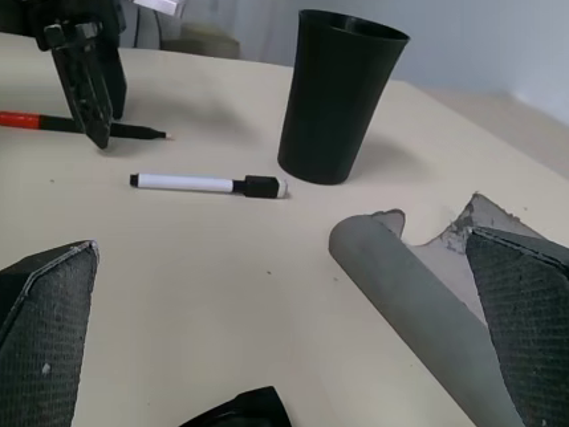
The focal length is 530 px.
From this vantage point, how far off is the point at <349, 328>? 10.9 inches
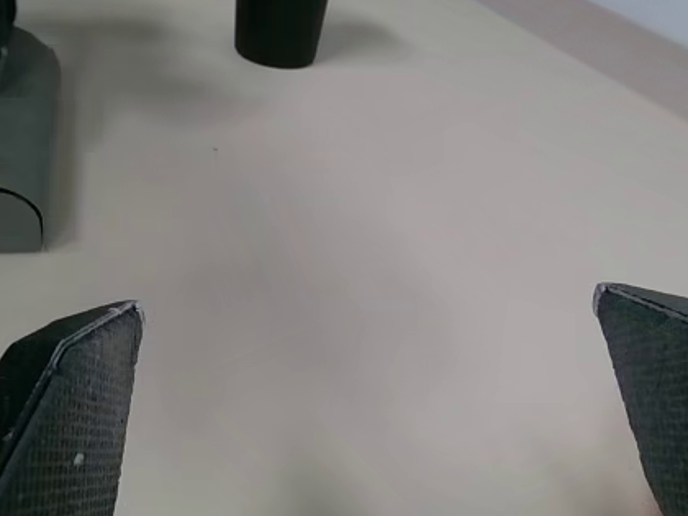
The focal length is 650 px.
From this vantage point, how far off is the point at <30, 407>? 2.5 inches
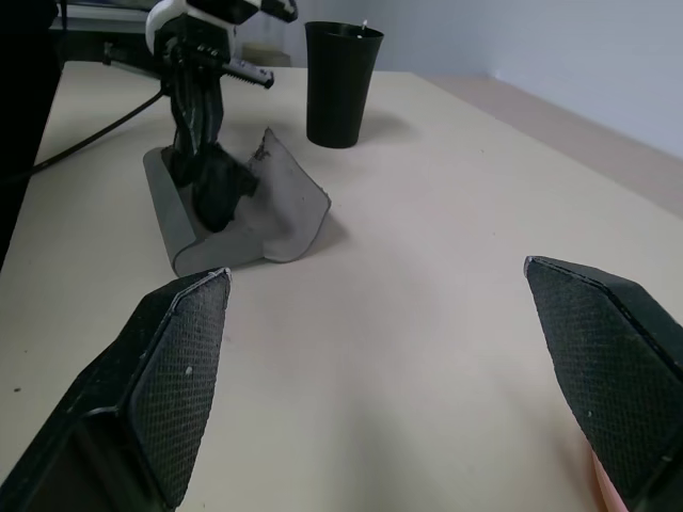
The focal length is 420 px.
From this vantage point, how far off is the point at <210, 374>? 3.4 inches
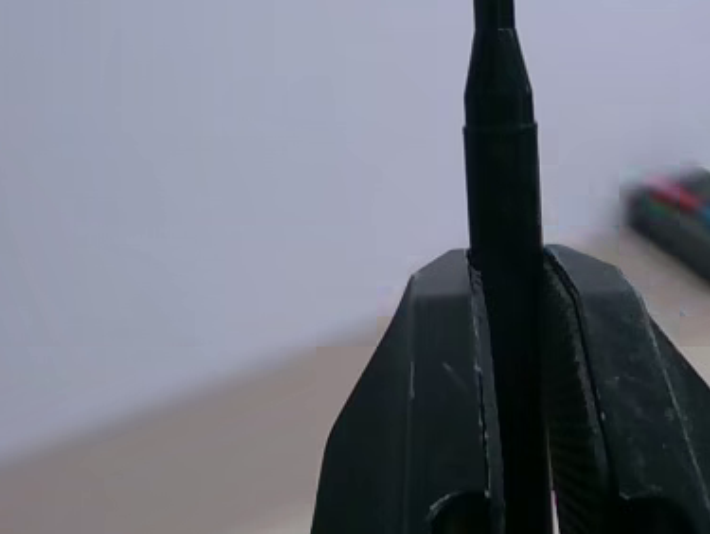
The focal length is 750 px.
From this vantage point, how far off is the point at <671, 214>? 25.5 inches
